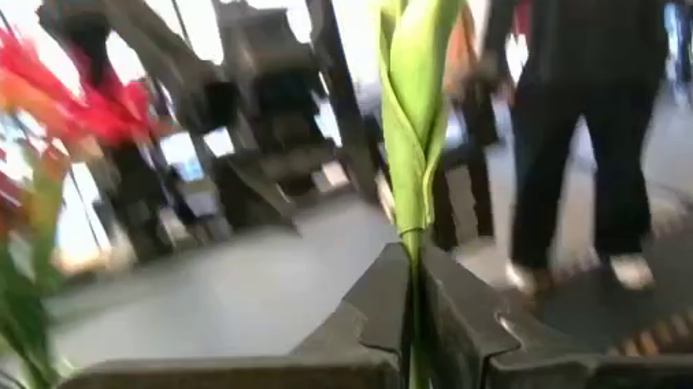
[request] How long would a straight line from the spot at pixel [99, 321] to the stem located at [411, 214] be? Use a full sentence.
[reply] Between the spot at pixel [99, 321] and the stem located at [411, 214], the distance is 63.1 centimeters.
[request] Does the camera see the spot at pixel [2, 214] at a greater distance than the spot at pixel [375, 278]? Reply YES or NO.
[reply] YES
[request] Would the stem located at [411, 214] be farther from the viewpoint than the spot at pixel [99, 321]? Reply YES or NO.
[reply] NO
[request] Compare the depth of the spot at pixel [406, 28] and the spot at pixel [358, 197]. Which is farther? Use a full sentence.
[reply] Of the spot at pixel [406, 28] and the spot at pixel [358, 197], the one farther from the camera is the spot at pixel [358, 197].
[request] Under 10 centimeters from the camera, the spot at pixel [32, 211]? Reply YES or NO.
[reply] NO
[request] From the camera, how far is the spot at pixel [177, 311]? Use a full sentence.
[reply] The z-distance from the camera to the spot at pixel [177, 311] is 58.1 centimeters.
